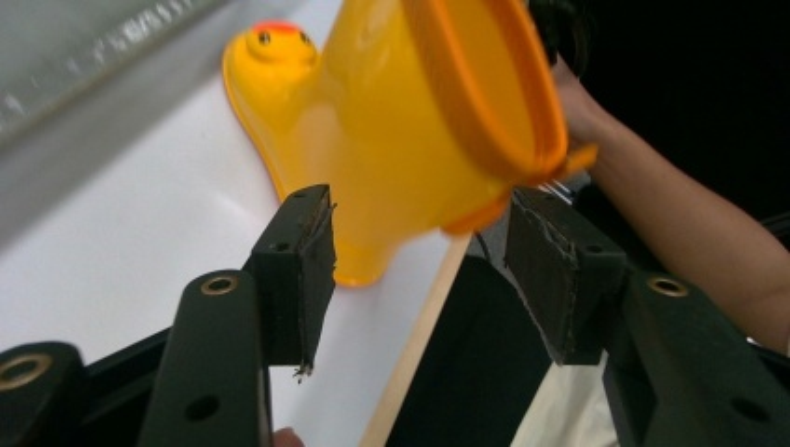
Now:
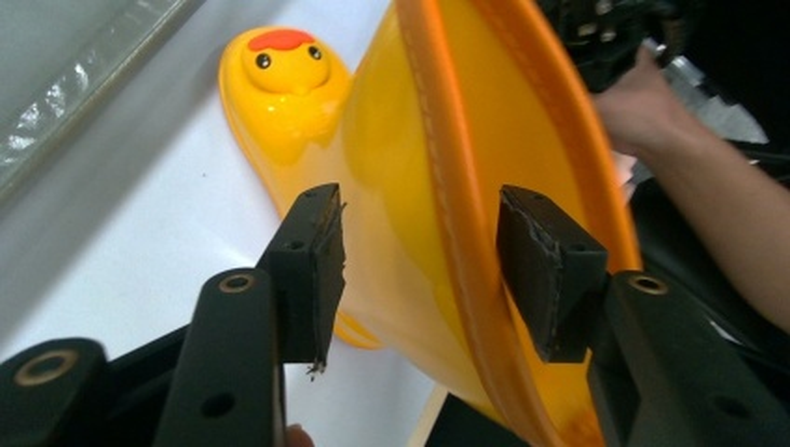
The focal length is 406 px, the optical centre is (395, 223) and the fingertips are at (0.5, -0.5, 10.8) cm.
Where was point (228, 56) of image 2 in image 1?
[234, 40]
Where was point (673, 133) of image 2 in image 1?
[593, 121]
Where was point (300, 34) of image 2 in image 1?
[295, 27]
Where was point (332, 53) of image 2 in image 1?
[319, 45]
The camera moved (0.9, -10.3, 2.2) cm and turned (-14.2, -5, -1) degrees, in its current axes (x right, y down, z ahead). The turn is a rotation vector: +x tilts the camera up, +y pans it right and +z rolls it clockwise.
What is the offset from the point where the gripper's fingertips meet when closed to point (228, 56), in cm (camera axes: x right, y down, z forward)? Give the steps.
In image 1: (234, 40)
Lens distortion: small
Corrected for the turn = (234, 40) rotated by (14.2, 5, 1) degrees = (256, -93)
Parallax in y = -93 - 56 = -149 px
Pixels from centre = -93 - 223 = -316 px
Depth = (focal length · move down - pixels from centre · move ahead) / parallax = (406 · (-10.3) - (-316) · 2.2) / (-149) = (-4181.8 - (-695.2)) / (-149) = -3486.6 / (-149) = 23.4 cm
Right of the camera = (x - centre x) · depth / focal length = (228 - 395) · 23.4 / 406 = -9.6 cm
Down from the camera = (y - centre y) · depth / focal length = (56 - 223) · 23.4 / 406 = -9.6 cm
From the fingertips = (right, down, depth) - fingertips = (-9.6, -9.6, 23.4) - (0.5, -0.5, 10.8) = (-10.1, -9.1, 12.6) cm
Is that point where the fingertips would close? no
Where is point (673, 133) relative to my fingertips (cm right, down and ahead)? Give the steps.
In image 1: (593, 121)
Lens distortion: small
Corrected for the turn = (593, 121) rotated by (14.2, 5, 1) degrees = (666, 0)
Parallax in y = 0 - 133 = -133 px
Pixels from centre = 0 - 223 = -223 px
Depth = (focal length · move down - pixels from centre · move ahead) / parallax = (406 · (-10.3) - (-223) · 2.2) / (-133) = (-4181.8 - (-490.6)) / (-133) = -3691.2 / (-133) = 27.8 cm
Right of the camera ≈ 19.3 cm
Down from the camera ≈ -6.3 cm
From the fingertips = (right, down, depth) - fingertips = (19.3, -6.3, 27.8) - (0.5, -0.5, 10.8) = (18.8, -5.8, 17.0) cm
Is that point where the fingertips would close? no
